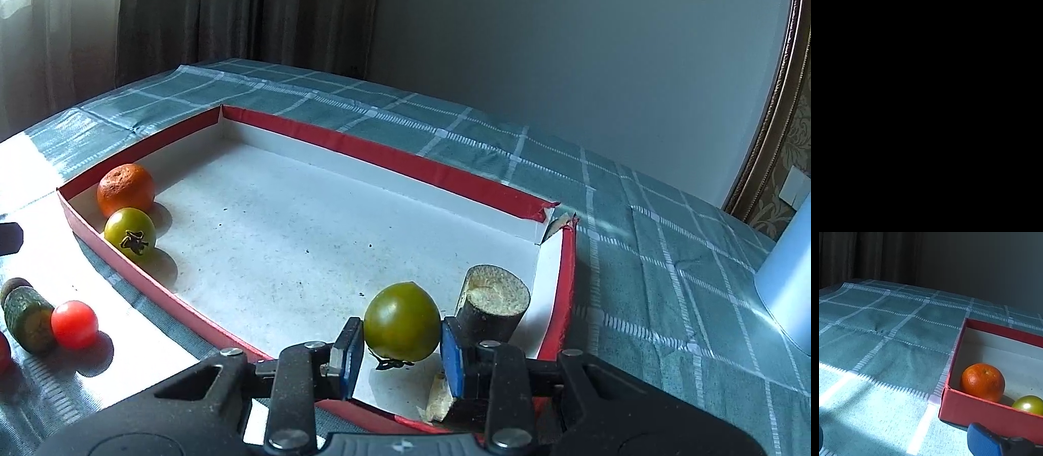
Input: The spot at pixel (x=940, y=284) vs the red box at (x=1041, y=425): is the first one nearer the camera? Reply YES or NO.
Output: NO
Input: Estimate depth: the small green tomato at (x=1030, y=405).
Output: Estimated at 20.1 centimeters.
Input: What's the z-distance of the desk at (x=848, y=358) from the camera?
Output: The depth is 27.8 centimeters.
Input: depth of the spot at pixel (x=824, y=380)
Output: The spot at pixel (x=824, y=380) sits about 23.2 centimeters away.
Input: Which is more close to camera, the spot at pixel (x=835, y=440) or the spot at pixel (x=834, y=274)?
Output: The spot at pixel (x=835, y=440) is closest.
Input: Pick the nearer of the spot at pixel (x=977, y=429) and the spot at pixel (x=962, y=301).
Output: It looks like the spot at pixel (x=977, y=429) is nearer.
Input: What's the depth of the spot at pixel (x=1040, y=279) in this frame?
Output: The camera is 110.4 centimeters from the spot at pixel (x=1040, y=279).
